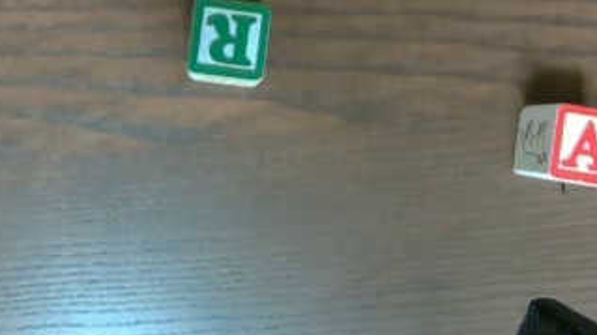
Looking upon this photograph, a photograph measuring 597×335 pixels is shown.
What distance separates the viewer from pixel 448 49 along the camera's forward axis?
0.274 m

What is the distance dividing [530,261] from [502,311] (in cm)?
2.5

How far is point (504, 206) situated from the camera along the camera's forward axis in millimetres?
282

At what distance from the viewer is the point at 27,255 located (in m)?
0.252

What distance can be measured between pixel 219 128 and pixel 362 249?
0.267ft

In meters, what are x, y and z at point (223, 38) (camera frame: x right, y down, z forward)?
(-0.029, -0.050, 0.229)

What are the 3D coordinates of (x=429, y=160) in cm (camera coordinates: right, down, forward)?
(5.6, -0.4, 27.5)

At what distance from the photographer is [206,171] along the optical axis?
26.1 centimetres

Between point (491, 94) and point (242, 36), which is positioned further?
point (491, 94)

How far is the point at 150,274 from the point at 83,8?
11.8cm

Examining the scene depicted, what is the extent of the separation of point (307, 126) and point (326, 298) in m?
0.075

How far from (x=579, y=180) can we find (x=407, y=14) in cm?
9.7

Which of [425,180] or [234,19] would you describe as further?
[425,180]

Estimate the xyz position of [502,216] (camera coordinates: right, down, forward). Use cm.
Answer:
(8.9, 2.1, 28.2)

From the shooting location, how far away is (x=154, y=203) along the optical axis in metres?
0.259

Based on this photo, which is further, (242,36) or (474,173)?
(474,173)

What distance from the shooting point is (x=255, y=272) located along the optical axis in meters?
0.267

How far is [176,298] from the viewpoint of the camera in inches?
10.34

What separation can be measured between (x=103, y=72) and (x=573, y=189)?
213 millimetres

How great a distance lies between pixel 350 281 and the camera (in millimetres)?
273

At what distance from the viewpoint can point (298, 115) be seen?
0.872 feet
